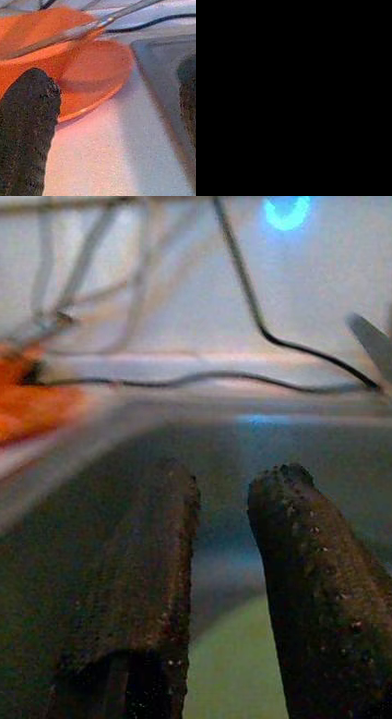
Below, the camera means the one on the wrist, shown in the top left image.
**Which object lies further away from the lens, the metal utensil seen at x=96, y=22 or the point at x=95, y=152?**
the metal utensil seen at x=96, y=22

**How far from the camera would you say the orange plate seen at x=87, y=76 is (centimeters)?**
36.2 cm

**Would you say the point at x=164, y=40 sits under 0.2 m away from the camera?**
no

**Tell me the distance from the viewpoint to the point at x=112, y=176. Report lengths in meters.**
0.226 m

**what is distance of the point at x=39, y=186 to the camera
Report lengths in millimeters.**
80 mm

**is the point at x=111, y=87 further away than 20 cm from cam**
yes

